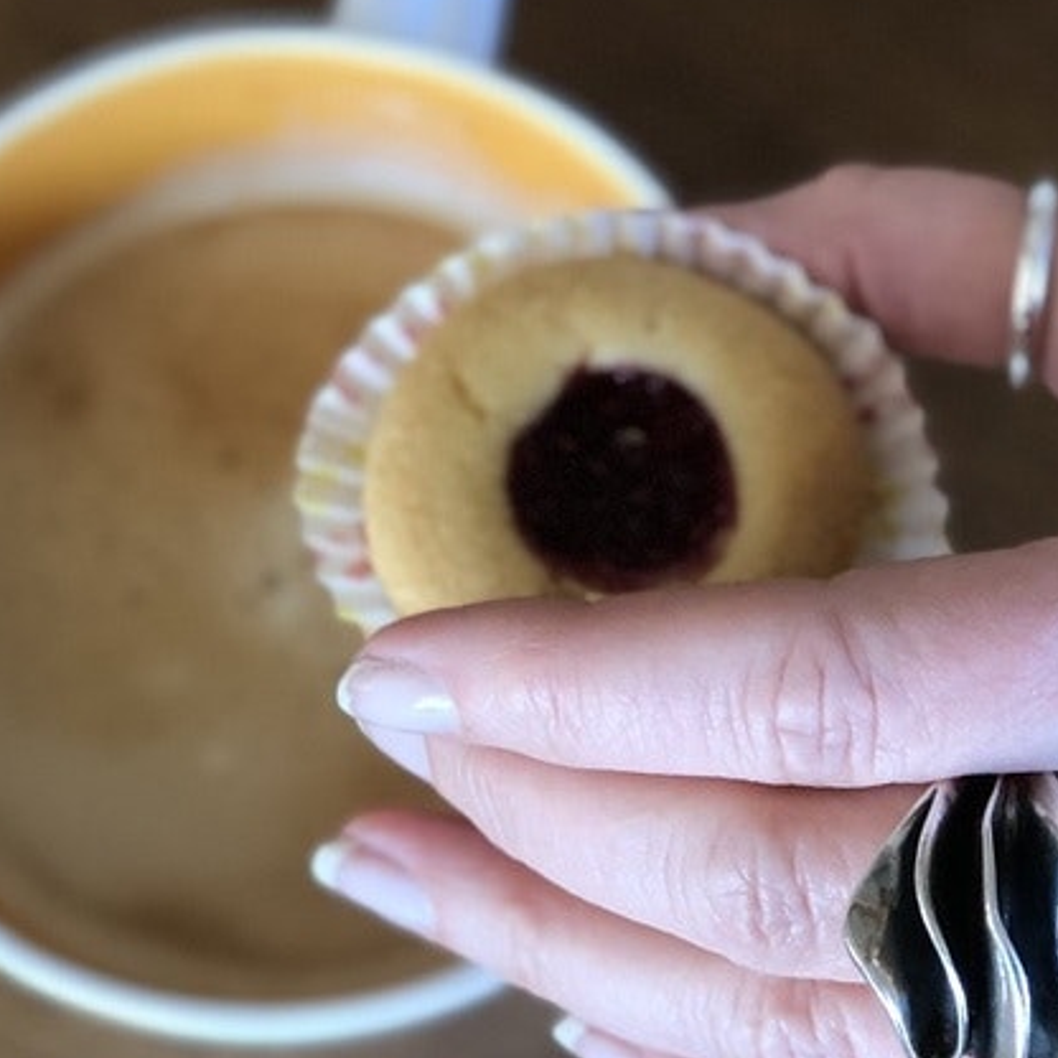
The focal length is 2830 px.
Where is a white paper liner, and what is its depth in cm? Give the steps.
Pixel: (591, 240)
Endpoints: (311, 408), (896, 362)
Apparent size = √((896 - 311)² + (408 - 362)²) = 587 px
Physical size ≈ 5.0 cm
Distance = focal length · physical size / apparent size = 2830 · 5.0 / 587 = 24.1 cm
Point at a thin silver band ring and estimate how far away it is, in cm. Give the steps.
Pixel: (1033, 283)
Endpoints: (1018, 390), (1046, 181)
Apparent size = √((1046 - 1018)² + (390 - 181)²) = 211 px
Physical size ≈ 1.7 cm
Distance = focal length · physical size / apparent size = 2830 · 1.7 / 211 = 22.8 cm
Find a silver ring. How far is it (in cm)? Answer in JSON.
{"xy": [1018, 932], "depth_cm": 19.1}
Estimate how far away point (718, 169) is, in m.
0.275
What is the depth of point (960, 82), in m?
0.277
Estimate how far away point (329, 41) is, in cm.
24.3
